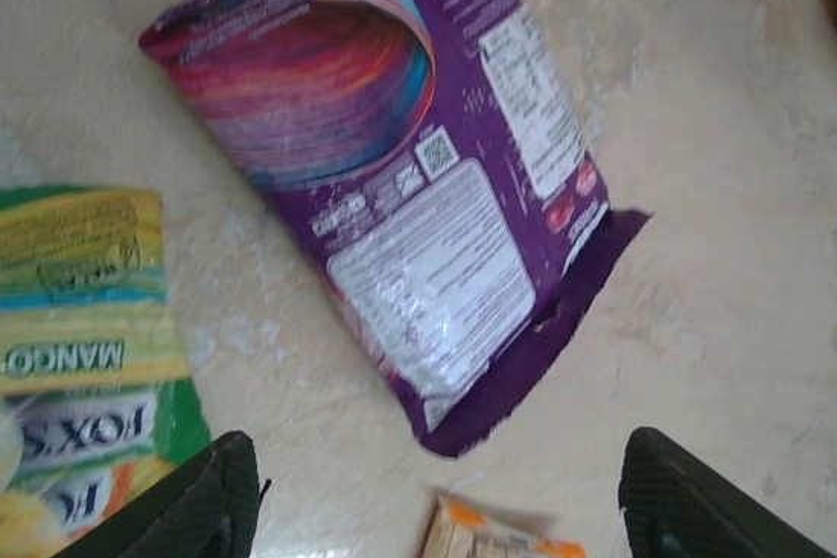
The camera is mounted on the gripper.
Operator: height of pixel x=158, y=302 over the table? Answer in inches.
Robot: 1.0
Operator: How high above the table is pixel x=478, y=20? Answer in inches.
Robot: 1.3
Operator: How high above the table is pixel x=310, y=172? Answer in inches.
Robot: 1.0
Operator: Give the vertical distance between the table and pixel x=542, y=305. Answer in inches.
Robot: 1.0
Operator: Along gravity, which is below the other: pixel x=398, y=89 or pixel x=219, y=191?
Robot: pixel x=219, y=191
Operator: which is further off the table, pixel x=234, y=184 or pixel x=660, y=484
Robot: pixel x=660, y=484
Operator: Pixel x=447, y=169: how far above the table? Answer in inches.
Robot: 1.2
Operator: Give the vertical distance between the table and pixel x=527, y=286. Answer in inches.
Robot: 1.1
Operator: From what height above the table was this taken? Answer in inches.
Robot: 6.7
